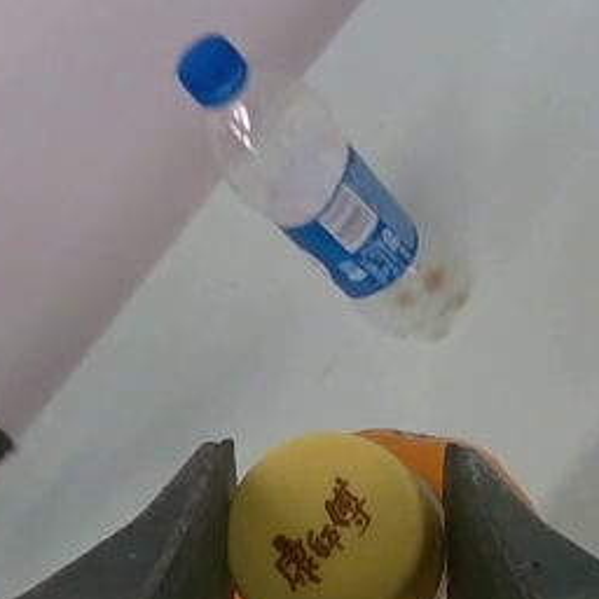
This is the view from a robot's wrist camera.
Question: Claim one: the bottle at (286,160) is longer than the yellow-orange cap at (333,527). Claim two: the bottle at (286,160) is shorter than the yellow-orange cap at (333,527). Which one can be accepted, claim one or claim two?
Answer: claim one

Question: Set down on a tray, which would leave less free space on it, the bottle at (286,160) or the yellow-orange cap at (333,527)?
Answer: the bottle

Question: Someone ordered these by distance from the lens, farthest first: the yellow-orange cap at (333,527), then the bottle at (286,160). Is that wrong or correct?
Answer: wrong

